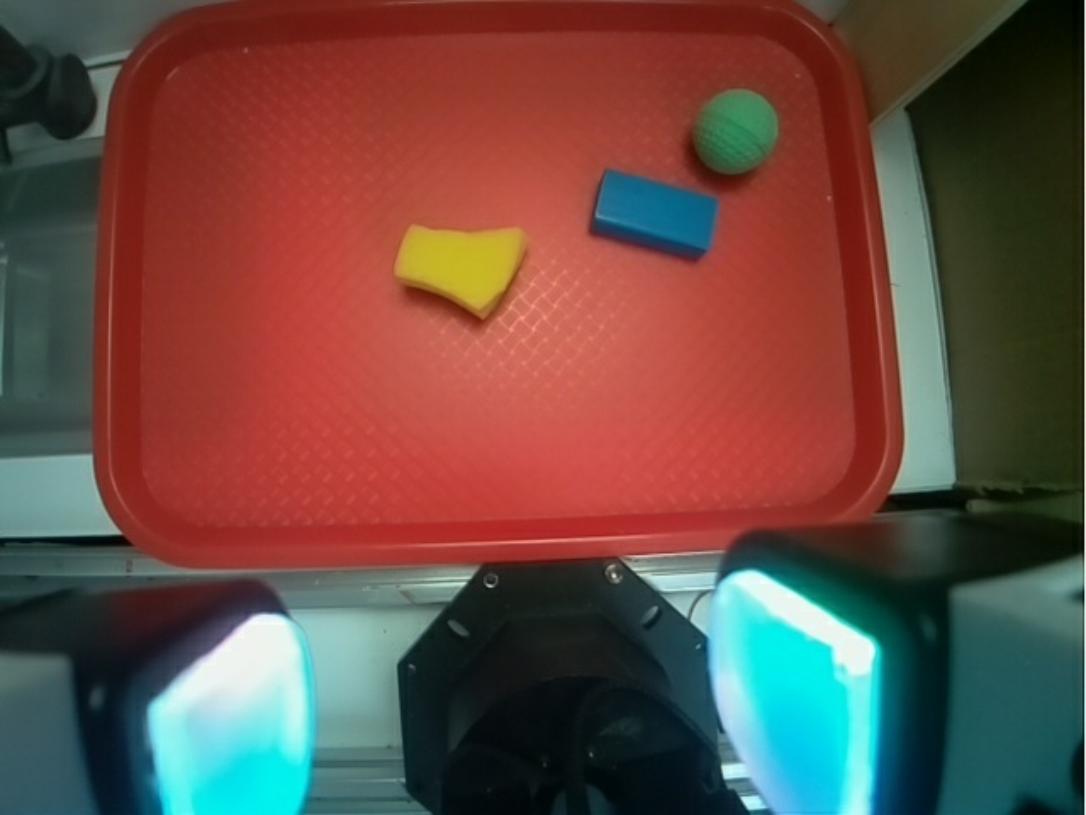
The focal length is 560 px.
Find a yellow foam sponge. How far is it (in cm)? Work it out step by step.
Location: (460, 265)
Endpoints: (405, 232), (512, 279)
Span in the image = √((512 − 405)² + (279 − 232)²) = 117 px
Real span ≈ 5.6 cm
Depth = focal length × real span / span in the image = 560 × 5.6 / 117 = 26.8 cm
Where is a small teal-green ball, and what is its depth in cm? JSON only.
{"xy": [735, 128], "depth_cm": 26.8}
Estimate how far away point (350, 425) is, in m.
0.284
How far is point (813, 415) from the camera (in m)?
0.292
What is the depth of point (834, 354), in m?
0.294
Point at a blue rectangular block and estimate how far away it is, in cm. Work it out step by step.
Location: (654, 213)
Endpoints: (597, 200), (712, 230)
Span in the image = √((712 − 597)² + (230 − 200)²) = 119 px
Real span ≈ 6.1 cm
Depth = focal length × real span / span in the image = 560 × 6.1 / 119 = 28.7 cm
